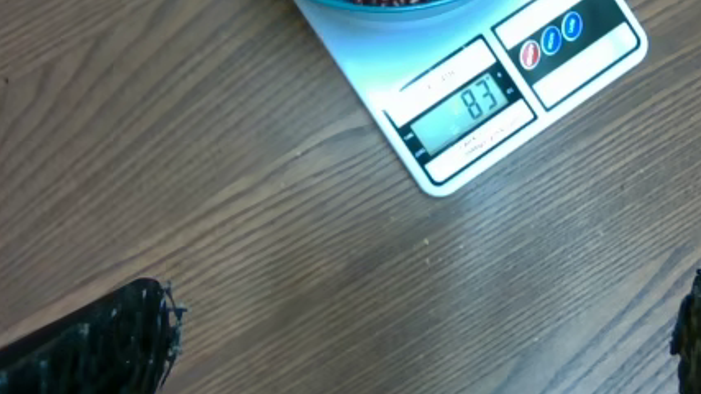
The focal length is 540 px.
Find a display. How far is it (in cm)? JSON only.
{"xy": [478, 102], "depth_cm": 29.0}
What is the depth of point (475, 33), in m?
0.291
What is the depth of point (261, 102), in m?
0.306
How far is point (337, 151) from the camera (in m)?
0.303
